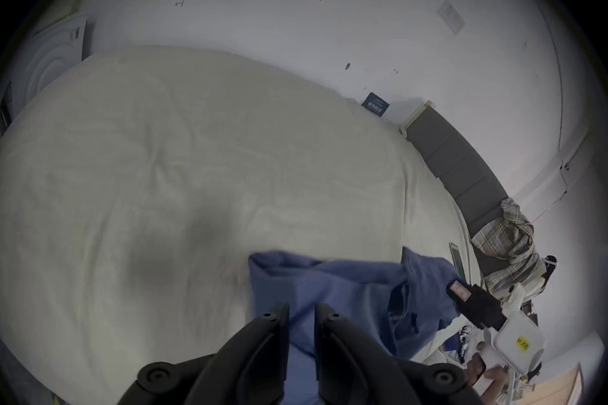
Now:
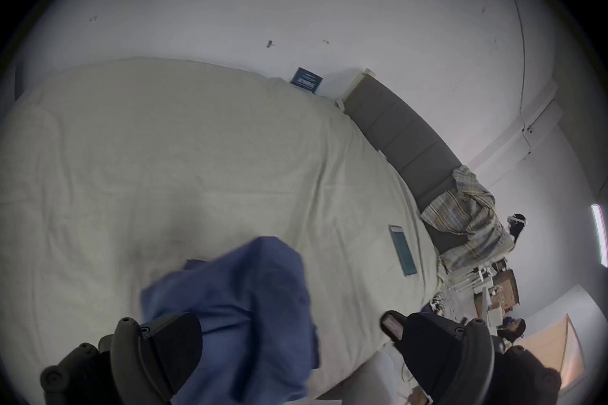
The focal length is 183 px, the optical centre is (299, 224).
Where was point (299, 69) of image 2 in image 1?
[371, 93]
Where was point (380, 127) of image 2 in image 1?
[439, 157]
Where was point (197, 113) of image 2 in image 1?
[308, 114]
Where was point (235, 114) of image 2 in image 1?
[336, 123]
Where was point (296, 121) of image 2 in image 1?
[378, 140]
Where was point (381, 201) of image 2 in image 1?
[443, 221]
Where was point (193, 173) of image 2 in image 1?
[321, 161]
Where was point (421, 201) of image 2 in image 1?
[472, 227]
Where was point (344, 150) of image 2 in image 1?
[415, 172]
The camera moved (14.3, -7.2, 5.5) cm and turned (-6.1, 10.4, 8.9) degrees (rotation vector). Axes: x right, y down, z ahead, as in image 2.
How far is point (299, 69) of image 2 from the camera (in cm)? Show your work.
Match in image 1: (371, 93)
Lens distortion: too large to triangulate
Estimated depth ≈ 80.6 cm
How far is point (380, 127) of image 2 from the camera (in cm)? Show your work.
Match in image 1: (439, 157)
Lens distortion: too large to triangulate
Estimated depth ≈ 81.2 cm
